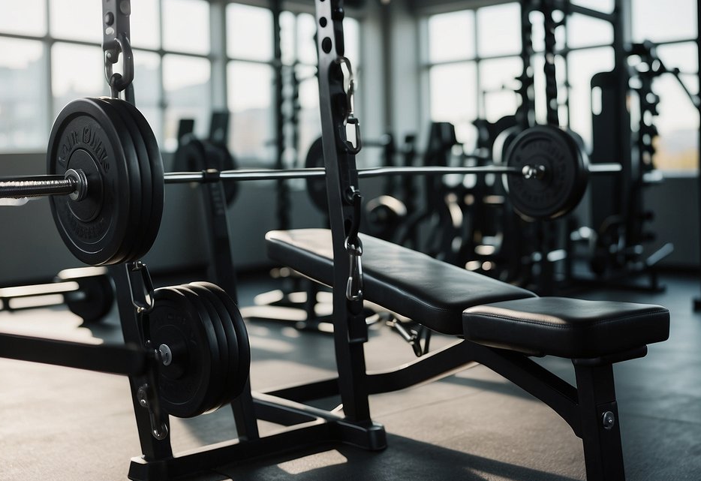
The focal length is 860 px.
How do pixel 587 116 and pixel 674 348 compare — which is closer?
pixel 674 348

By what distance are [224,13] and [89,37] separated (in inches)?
54.9

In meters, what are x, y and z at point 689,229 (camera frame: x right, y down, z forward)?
(2.95, -0.10, 7.57)

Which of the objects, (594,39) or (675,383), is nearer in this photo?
(675,383)

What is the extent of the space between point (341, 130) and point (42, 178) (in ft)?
3.21

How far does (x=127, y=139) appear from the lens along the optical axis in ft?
5.87

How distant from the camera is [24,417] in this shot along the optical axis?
3.10m

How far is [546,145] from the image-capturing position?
11.3ft

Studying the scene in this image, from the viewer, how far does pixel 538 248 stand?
5.34 metres

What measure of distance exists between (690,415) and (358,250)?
141 cm

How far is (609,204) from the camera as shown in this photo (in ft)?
22.1

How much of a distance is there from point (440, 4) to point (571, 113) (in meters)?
2.10

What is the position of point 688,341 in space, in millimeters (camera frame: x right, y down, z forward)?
(1719, 515, 4423)

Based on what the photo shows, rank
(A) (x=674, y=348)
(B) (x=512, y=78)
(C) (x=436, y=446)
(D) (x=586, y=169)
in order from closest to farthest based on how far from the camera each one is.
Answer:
(C) (x=436, y=446) → (D) (x=586, y=169) → (A) (x=674, y=348) → (B) (x=512, y=78)

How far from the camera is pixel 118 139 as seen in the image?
1777 millimetres

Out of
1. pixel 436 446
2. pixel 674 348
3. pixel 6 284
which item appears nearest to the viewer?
pixel 436 446

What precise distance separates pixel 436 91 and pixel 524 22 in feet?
15.5

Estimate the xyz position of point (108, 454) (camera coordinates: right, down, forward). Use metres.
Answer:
(-0.75, 0.66, 2.63)

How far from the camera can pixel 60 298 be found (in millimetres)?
6014

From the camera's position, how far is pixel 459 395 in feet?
11.1

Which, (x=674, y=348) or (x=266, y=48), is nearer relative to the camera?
(x=674, y=348)

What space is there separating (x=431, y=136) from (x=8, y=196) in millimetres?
4522

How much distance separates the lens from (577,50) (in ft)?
26.7
